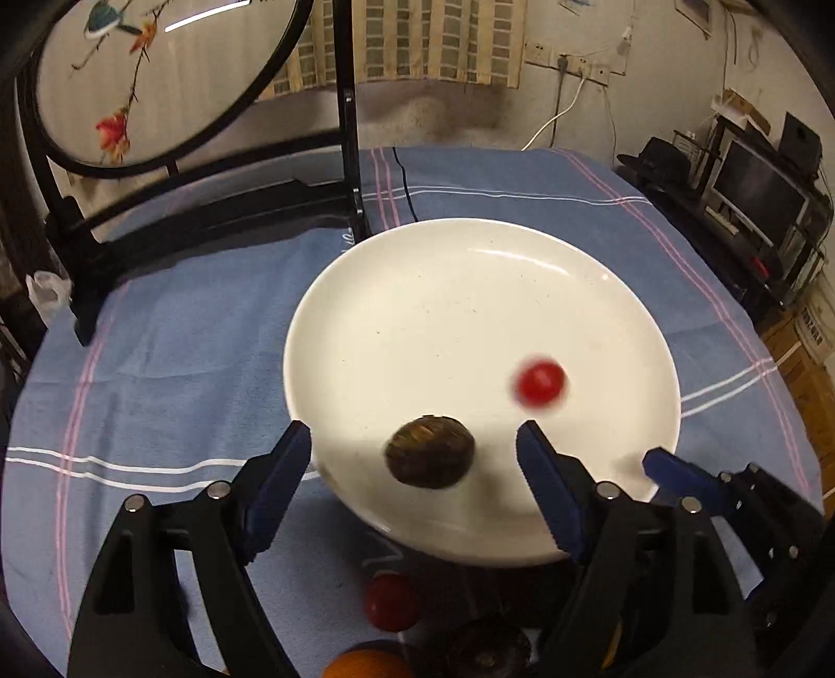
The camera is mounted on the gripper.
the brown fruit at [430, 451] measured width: 4.3 cm.
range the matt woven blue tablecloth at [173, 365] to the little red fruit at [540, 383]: 26.1 cm.
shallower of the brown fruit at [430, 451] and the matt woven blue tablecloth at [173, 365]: The brown fruit.
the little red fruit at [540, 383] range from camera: 16.7 cm.
